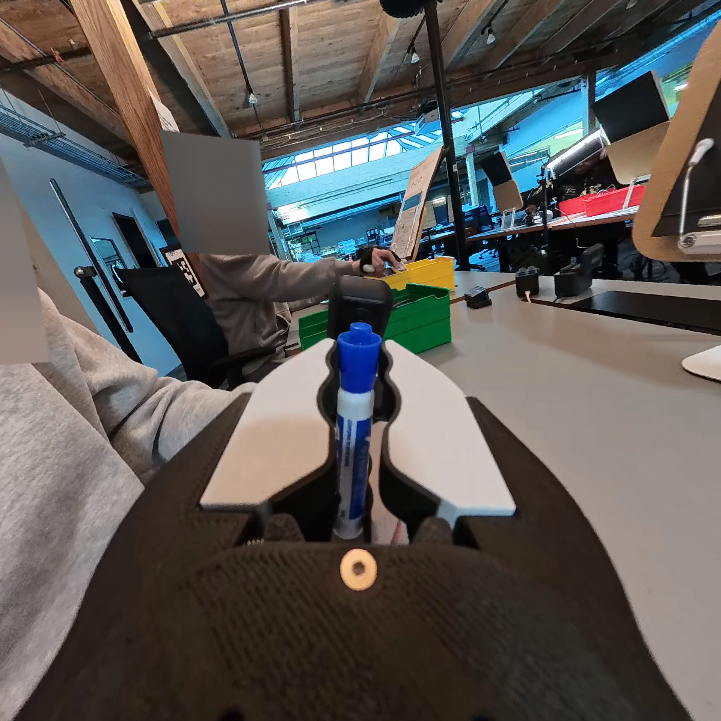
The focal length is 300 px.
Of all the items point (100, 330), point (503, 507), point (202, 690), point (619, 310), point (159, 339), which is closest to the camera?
point (202, 690)

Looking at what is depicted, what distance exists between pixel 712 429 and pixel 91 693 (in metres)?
0.392

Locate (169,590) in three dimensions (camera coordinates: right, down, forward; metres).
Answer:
(-0.030, 0.036, 0.048)

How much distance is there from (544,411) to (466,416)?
0.985 ft

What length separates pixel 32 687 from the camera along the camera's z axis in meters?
0.182

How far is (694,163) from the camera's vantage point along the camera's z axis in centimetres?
27.5

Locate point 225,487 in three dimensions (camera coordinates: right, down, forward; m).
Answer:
(-0.030, 0.028, 0.067)

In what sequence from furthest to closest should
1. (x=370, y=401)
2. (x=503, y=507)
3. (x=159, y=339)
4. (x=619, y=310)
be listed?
(x=159, y=339) → (x=619, y=310) → (x=370, y=401) → (x=503, y=507)

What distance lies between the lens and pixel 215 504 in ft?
0.210

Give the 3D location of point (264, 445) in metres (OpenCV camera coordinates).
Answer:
(-0.025, 0.022, 0.077)

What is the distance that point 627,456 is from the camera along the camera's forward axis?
25.2cm

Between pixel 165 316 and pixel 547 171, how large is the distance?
7.507 ft

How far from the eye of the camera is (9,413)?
227mm

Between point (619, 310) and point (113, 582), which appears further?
point (619, 310)

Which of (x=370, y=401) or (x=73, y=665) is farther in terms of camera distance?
(x=370, y=401)

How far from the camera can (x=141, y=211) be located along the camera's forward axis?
4.876m

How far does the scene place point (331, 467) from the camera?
74mm

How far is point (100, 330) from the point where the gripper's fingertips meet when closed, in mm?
4228

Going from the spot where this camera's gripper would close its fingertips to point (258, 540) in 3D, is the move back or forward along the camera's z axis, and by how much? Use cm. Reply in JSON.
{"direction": "back", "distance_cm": 8.1}

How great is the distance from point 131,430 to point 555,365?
0.533 metres

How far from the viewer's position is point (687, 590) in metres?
0.165

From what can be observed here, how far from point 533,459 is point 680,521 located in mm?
220

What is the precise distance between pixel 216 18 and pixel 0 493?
409.5 cm

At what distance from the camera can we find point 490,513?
2.51 inches

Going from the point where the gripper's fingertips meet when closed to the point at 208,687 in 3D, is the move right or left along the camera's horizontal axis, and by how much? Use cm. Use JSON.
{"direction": "left", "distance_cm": 1.9}

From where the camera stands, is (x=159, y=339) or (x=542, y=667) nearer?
(x=542, y=667)

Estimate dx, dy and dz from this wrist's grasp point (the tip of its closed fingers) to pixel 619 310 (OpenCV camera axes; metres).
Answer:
(0.438, -0.078, 0.365)
